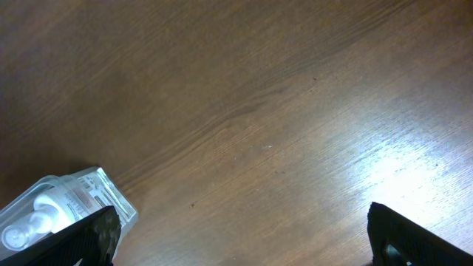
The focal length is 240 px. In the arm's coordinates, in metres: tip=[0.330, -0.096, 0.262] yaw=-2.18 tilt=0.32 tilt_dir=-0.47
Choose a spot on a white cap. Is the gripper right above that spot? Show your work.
White cap: pixel (32, 226)
Going straight down, the gripper lands at: (243, 134)
Offset right in the picture ≈ -0.242 m
Offset up in the picture ≈ -0.094 m
Picture right, in the arm's axes = (cos(yaw), sin(yaw)) = (cos(-2.18), sin(-2.18)) = (-0.572, -0.820)
Picture up, in the arm's axes = (-sin(yaw), cos(yaw)) = (0.820, -0.572)
Move = offset right × picture right + offset up × picture up = -0.242 × (-0.572, -0.820) + (-0.094) × (0.820, -0.572) = (0.061, 0.252) m
New position = tip + move = (0.330, -0.096) + (0.061, 0.252) = (0.391, 0.156) m
Distance to move = √(0.061² + 0.252²) = 0.259 m
Lined up (within 0.02 m)? 0.259 ≥ 0.02, so no
